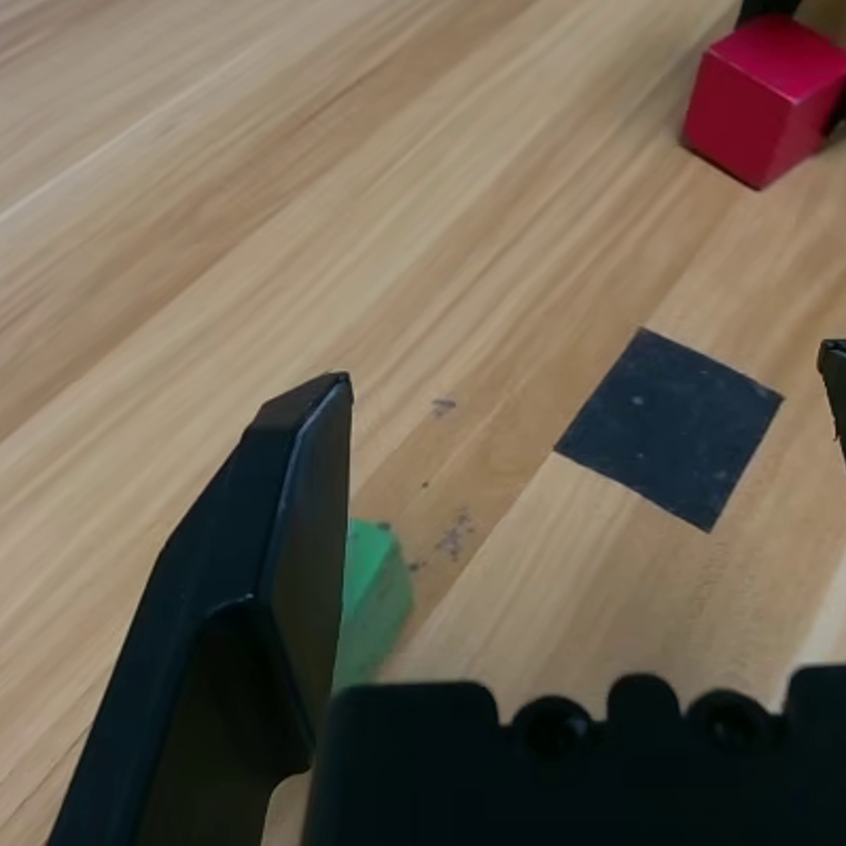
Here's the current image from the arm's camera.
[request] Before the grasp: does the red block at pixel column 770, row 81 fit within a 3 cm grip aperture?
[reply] No
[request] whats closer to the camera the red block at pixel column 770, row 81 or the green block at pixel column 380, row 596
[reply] Closer: the green block
